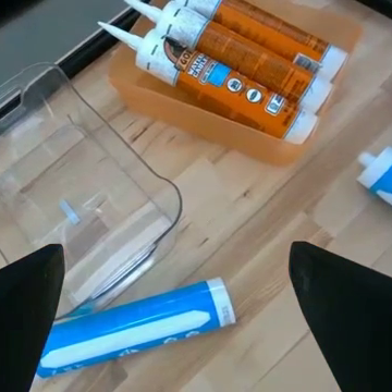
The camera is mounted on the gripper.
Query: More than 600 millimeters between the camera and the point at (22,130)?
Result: No
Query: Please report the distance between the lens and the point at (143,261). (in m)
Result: Around 0.403 meters
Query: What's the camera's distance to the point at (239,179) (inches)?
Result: Around 17.3 inches
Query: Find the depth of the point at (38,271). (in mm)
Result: Around 82 millimeters
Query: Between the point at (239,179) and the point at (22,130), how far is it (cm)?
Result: Around 30.7 centimeters
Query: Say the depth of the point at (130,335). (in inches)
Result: Around 13.0 inches
